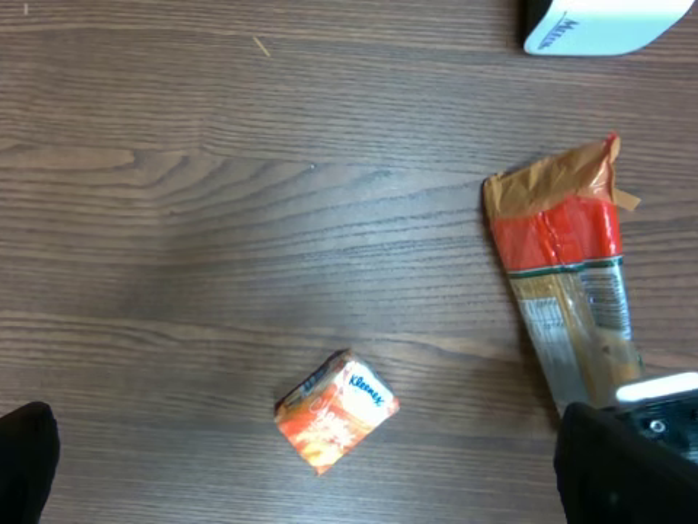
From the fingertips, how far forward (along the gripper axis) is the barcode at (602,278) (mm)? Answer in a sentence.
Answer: For the fingertips to be even with the barcode at (602,278), the arm must advance 185 mm.
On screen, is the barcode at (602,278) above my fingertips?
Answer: Yes.
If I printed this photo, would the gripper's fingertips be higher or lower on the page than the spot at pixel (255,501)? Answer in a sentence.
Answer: In the photo, the gripper's fingertips appear higher than the spot at pixel (255,501).
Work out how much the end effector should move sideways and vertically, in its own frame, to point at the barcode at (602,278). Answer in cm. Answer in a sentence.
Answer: Move the gripper 18.7 cm to the right and 6.3 cm down.
